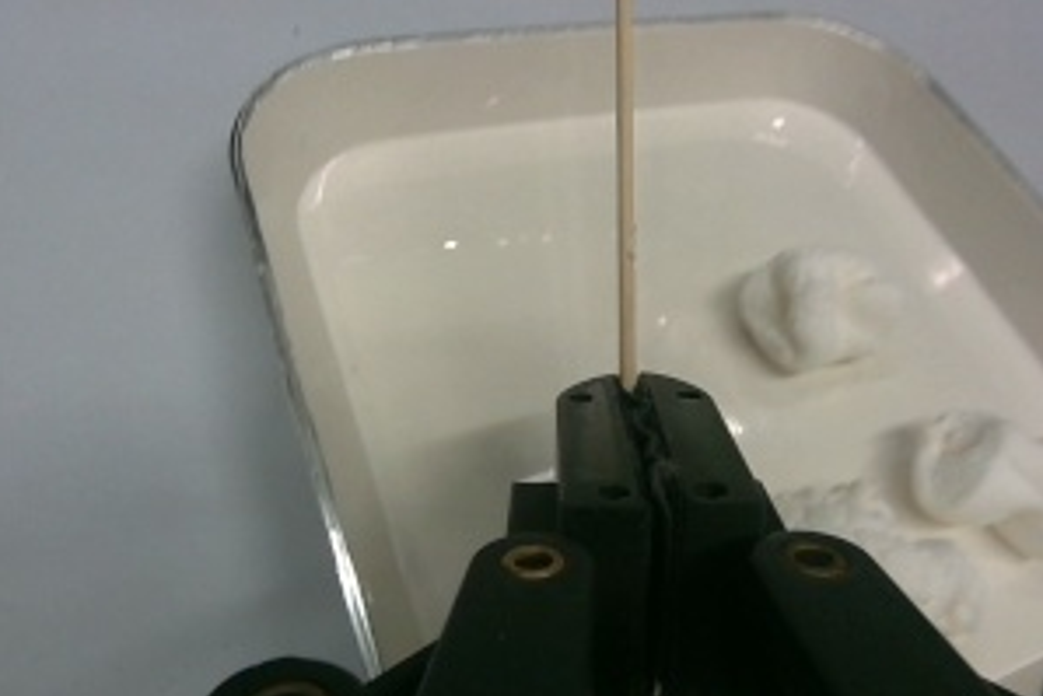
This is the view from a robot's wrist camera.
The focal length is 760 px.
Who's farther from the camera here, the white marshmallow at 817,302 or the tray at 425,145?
The tray

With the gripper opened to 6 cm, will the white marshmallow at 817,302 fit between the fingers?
Yes

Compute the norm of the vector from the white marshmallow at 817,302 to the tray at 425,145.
Roughly 8.5 cm

